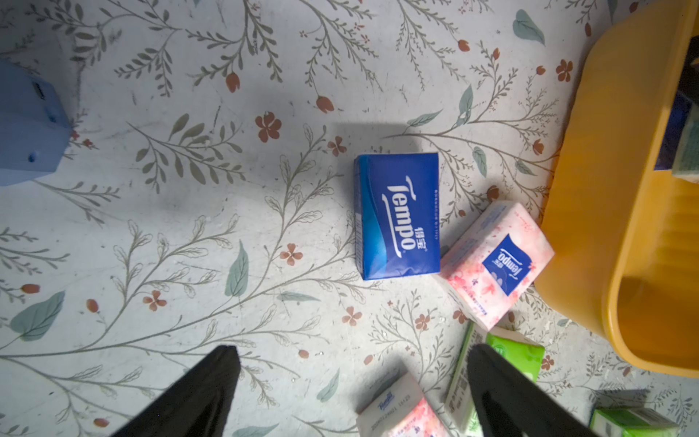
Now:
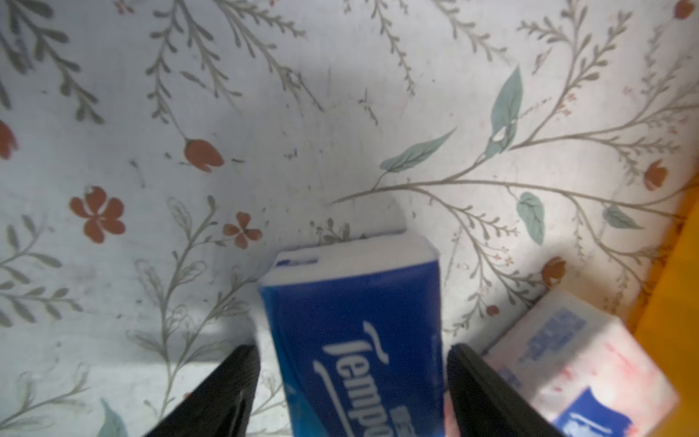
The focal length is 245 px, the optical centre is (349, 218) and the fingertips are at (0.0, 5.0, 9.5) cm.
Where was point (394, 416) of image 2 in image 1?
[416, 233]
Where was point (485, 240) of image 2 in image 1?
[457, 170]
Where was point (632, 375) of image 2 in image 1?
[528, 230]
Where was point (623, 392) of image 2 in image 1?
[524, 239]
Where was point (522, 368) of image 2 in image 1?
[477, 235]
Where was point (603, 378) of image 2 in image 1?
[514, 230]
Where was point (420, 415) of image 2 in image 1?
[428, 235]
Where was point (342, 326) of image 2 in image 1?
[396, 177]
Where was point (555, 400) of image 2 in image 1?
[493, 241]
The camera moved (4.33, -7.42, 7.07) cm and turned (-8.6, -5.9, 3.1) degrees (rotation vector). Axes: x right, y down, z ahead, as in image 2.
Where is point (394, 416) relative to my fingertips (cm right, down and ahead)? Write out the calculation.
Match in image 1: (416, 233)
Lens distortion: small
Without the rotation = (416, 233) rotated by (8.6, 5.9, -3.1) degrees = (444, 192)
Disparity in y = 192 − 416 = -224 px
Pixels from centre = 192 − 218 = -26 px
Depth = (focal length × move down − pixels from centre × move ahead) ÷ disparity = (245 × (-7.42) − (-26) × 7.07) ÷ (-224) = (-1817.9 − (-183.82)) ÷ (-224) = -1634.08 ÷ (-224) = 7.3 cm
Right of the camera ≈ 1.4 cm
Down from the camera ≈ 5.5 cm
From the fingertips = (right, down, depth) − fingertips = (1.4, 5.5, 7.3) − (0.0, 5.0, 9.5) = (1.4, 0.5, -2.2) cm
Would closing now pinch that exact spot? yes
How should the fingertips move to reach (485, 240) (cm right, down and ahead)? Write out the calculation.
Match in image 1: (457, 170)
Lens distortion: small
Without the rotation = (457, 170) rotated by (8.6, 5.9, -3.1) degrees = (490, 119)
Disparity in y = 119 − 240 = -121 px
Pixels from centre = 119 − 218 = -99 px
Depth = (focal length × move down − pixels from centre × move ahead) ÷ disparity = (245 × (-7.42) − (-99) × 7.07) ÷ (-121) = (-1817.9 − (-699.93)) ÷ (-121) = -1117.97 ÷ (-121) = 9.2 cm
Right of the camera = (x − centre x) × depth ÷ focal length = (485 − 349) × 9.2 ÷ 245 = 5.1 cm
Down from the camera = (y − centre y) × depth ÷ focal length = (240 − 218) × 9.2 ÷ 245 = 0.8 cm
From the fingertips = (right, down, depth) − fingertips = (5.1, 0.8, 9.2) − (0.0, 5.0, 9.5) = (5.1, -4.2, -0.3) cm
Would closing now pinch that exact spot? no
